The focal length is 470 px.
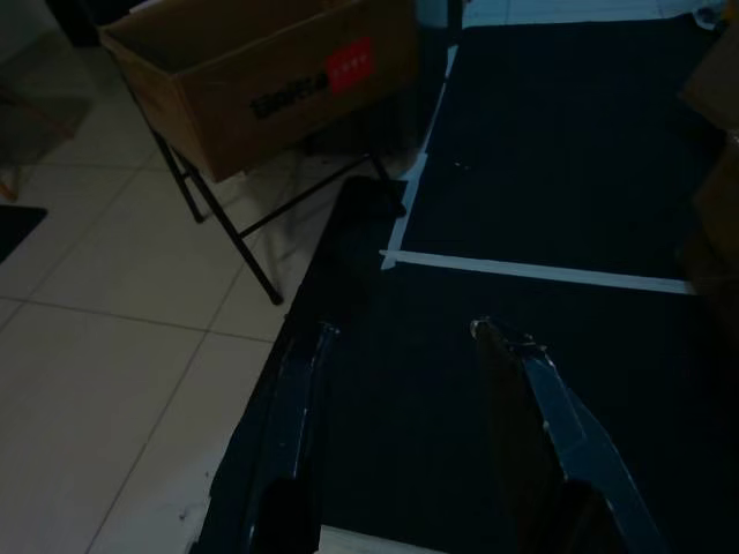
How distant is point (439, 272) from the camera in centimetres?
103.0

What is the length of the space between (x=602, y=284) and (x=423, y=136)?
65.8cm

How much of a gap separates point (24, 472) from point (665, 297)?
4.125 feet

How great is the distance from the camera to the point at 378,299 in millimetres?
1008

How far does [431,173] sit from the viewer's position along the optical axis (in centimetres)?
125.4

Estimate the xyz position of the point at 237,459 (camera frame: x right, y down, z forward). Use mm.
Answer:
(-19, 26, 67)

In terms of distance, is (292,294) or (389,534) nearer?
(389,534)

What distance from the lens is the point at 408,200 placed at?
1.199 metres

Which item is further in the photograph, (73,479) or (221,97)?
(73,479)

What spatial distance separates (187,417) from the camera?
0.906 meters

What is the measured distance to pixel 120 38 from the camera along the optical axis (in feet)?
2.567

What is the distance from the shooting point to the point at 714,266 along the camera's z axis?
84.5 cm

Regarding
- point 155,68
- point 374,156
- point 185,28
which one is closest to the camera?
point 155,68

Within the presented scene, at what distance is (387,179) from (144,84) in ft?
1.913

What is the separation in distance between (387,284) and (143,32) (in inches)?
25.29

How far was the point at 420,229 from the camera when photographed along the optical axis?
112.7cm

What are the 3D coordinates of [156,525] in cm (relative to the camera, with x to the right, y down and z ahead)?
(-36.4, 42.0, 79.1)

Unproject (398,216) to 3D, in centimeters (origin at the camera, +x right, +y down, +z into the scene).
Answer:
(6.1, -14.4, 116.6)

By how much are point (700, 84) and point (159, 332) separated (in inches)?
54.58

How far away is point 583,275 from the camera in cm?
97.2

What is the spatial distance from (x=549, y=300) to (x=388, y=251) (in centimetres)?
36.4

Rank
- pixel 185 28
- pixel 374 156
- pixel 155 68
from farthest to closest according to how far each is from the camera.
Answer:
pixel 374 156 → pixel 185 28 → pixel 155 68

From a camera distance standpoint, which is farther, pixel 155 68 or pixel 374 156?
pixel 374 156
